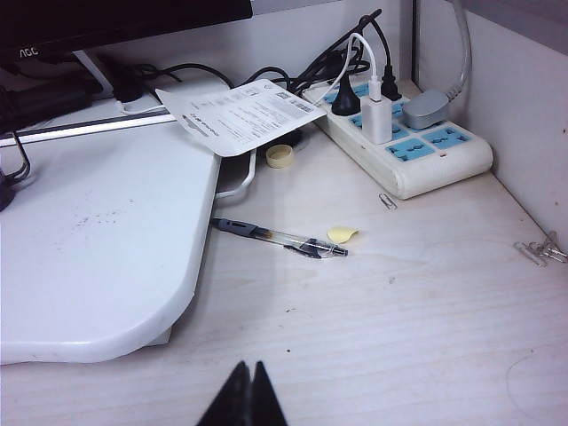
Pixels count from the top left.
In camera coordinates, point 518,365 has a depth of 0.235 m.
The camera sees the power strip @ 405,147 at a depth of 0.390 m.
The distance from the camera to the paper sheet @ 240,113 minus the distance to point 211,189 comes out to 0.102 m.
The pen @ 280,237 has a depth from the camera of 0.360 m.
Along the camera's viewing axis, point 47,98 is 0.548 m out.
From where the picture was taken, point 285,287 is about 0.312 m away.
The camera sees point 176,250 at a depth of 0.277 m.
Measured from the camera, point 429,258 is 0.314 m away.
